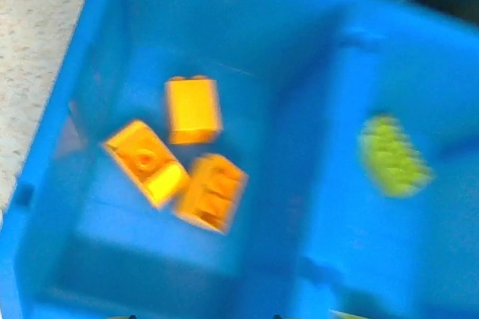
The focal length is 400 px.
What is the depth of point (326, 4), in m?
0.235
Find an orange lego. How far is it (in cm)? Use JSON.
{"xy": [136, 147], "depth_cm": 28.2}
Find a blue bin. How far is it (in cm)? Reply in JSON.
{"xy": [309, 54], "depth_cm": 27.0}
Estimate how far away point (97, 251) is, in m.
0.284
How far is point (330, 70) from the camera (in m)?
0.229
